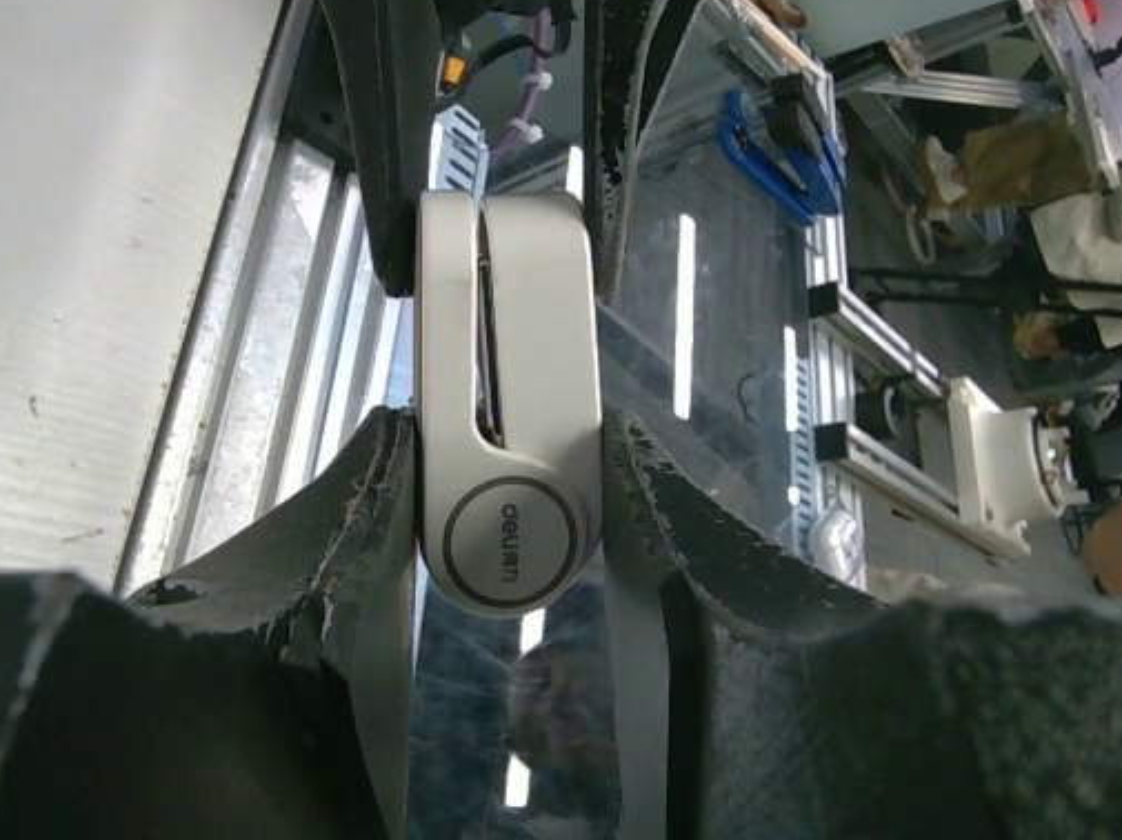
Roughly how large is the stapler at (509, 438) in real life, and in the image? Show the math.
Actual span ≈ 6.4 cm
Endpoints: (509, 198), (509, 616)
Span in pixels = 616 − 198 = 418 px
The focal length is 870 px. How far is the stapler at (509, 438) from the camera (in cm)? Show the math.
Depth = focal length × actual span / span in pixels = 870 × 6.4 / 418 = 13.3 cm
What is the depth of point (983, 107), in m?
3.05
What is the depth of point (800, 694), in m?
0.04
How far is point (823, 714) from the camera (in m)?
0.04
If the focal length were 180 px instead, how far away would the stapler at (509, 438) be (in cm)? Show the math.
Depth = focal length × actual span / span in pixels = 180 × 6.4 / 418 = 2.8 cm
